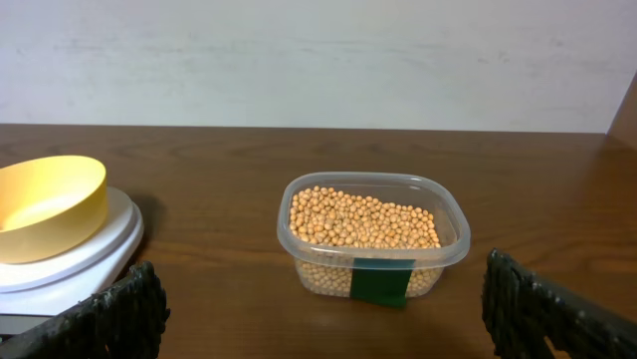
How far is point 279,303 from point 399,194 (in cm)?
15.8

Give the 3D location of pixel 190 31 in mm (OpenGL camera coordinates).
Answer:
(-206, 241, -531)

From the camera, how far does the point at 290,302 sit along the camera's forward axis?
0.936 feet

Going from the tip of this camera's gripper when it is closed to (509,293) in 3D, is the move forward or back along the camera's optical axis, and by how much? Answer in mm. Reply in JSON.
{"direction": "back", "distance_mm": 17}

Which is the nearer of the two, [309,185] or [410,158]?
[309,185]

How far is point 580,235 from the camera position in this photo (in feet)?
1.21

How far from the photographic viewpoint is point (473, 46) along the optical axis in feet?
1.79

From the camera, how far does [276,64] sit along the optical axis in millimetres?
559

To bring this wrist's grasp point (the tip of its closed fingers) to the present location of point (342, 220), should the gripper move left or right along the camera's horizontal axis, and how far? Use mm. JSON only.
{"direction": "right", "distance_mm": 25}

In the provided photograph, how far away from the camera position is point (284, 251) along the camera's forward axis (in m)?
0.34

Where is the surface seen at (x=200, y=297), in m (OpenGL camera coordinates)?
(-0.103, -0.107, -0.288)

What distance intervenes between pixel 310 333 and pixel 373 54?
0.46m

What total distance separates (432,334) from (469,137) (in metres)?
0.44

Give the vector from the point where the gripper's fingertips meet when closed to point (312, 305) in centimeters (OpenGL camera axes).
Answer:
(-0.3, -7.8, -18.9)

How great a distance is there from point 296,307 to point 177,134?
1.406 ft

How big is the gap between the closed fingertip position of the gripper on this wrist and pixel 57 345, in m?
0.06

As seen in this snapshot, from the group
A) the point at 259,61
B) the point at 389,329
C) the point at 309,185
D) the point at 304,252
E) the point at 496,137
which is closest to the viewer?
the point at 304,252

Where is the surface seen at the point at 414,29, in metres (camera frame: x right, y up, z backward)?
(0.165, 0.246, -0.533)

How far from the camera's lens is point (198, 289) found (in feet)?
0.97

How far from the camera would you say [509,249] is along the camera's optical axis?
1.140ft

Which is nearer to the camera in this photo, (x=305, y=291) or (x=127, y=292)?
(x=127, y=292)

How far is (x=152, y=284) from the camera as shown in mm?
92

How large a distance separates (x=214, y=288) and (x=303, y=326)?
0.09m

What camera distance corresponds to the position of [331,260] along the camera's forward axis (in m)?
0.24

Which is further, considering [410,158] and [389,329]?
[410,158]

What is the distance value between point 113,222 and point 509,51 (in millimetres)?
637

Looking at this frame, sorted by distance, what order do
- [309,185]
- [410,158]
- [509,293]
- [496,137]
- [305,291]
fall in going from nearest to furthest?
[509,293] → [305,291] → [309,185] → [410,158] → [496,137]
